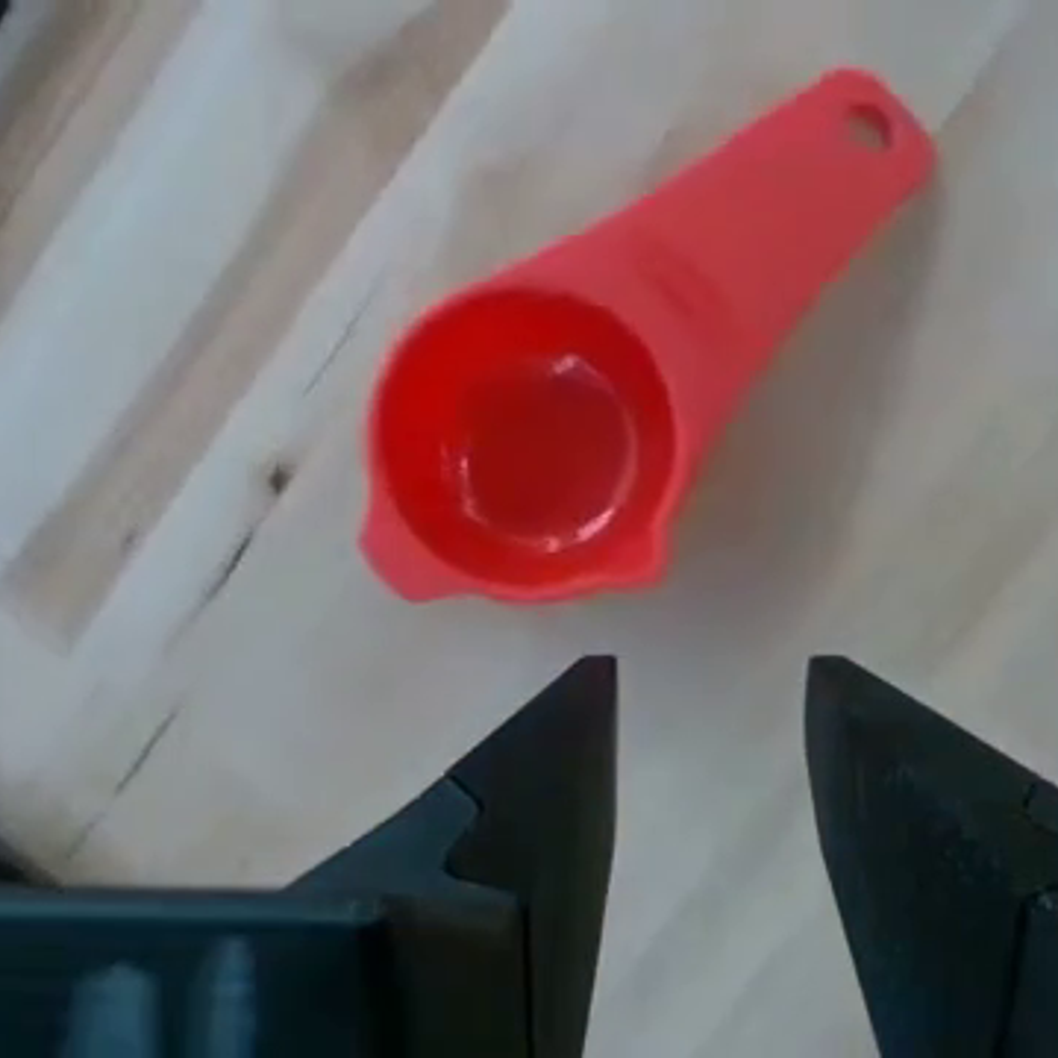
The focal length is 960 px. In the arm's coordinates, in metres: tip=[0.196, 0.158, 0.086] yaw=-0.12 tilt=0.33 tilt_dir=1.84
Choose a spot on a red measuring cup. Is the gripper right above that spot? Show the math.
Red measuring cup: at (562, 383)
Where the gripper would land: (746, 604)
Error right in the image ≈ -0.037 m
Error up in the image ≈ 0.048 m
Image right, in the arm's axes = (cos(yaw), sin(yaw)) = (cos(-0.12), sin(-0.12)) = (0.993, -0.120)
Image up, in the arm's axes = (-sin(yaw), cos(yaw)) = (0.120, 0.993)
Move = error right × image right + error up × image up = -0.037 × (0.993, -0.120) + 0.048 × (0.120, 0.993) = (-0.031, 0.052) m
New position = tip + move = (0.196, 0.158) + (-0.031, 0.052) = (0.165, 0.210) m
Length of the move = √((-0.031)² + 0.052²) = 0.061 m
Lined up (within 0.02 m)? 0.061 ≥ 0.02, so no
